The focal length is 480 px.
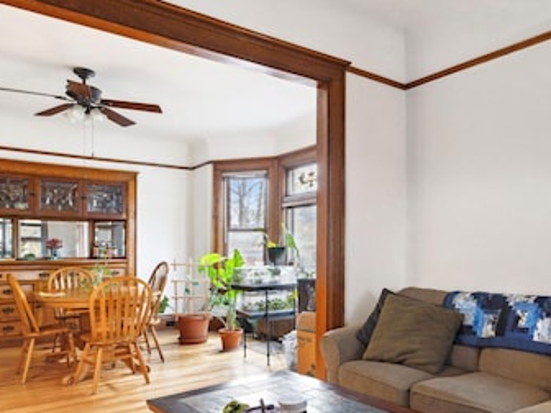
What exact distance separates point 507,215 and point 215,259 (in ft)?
12.2

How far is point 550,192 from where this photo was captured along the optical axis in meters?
2.69

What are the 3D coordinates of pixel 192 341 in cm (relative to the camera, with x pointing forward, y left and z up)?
(584, 94, -162)

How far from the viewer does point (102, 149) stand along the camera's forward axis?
683 cm

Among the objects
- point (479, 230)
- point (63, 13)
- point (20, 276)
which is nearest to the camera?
point (63, 13)

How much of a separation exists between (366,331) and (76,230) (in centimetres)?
502

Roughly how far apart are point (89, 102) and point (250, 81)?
4.43ft

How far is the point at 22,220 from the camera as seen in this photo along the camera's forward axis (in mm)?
6469

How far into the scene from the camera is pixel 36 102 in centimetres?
570

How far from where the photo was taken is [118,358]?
430 cm

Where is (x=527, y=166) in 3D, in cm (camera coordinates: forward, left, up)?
(283, -161, 26)

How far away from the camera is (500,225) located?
9.68 feet

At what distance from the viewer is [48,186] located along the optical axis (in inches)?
258

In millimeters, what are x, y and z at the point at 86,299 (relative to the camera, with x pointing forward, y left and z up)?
(4404, 1559, -809)

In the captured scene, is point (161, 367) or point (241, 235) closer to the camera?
point (161, 367)

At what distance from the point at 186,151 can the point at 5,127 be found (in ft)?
6.90

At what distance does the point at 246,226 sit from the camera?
6.74m

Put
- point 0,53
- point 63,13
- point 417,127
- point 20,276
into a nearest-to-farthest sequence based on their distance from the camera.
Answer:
point 63,13, point 417,127, point 0,53, point 20,276

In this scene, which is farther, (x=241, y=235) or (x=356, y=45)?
(x=241, y=235)

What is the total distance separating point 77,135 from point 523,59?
18.1ft

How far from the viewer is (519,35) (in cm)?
297

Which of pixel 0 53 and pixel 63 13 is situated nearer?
pixel 63 13

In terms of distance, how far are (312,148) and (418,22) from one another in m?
2.34
